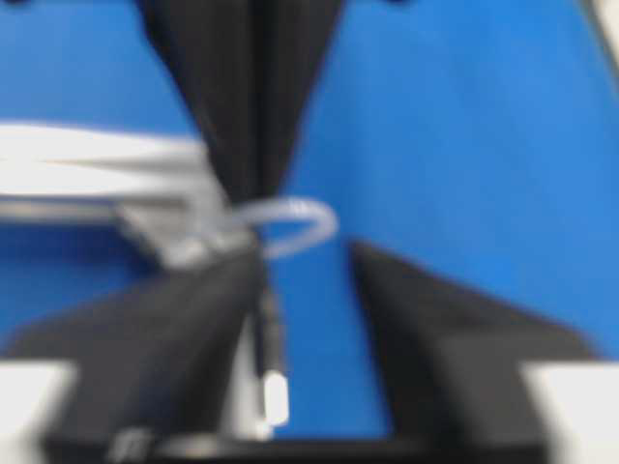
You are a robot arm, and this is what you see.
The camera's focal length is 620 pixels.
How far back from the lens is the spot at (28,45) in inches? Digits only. 12.7
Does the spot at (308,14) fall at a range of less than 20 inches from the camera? yes
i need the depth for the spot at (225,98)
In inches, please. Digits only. 7.1
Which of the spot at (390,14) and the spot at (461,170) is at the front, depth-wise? spot at (461,170)
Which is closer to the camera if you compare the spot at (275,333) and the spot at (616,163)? spot at (275,333)
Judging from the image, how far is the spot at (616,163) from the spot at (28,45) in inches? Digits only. 13.1
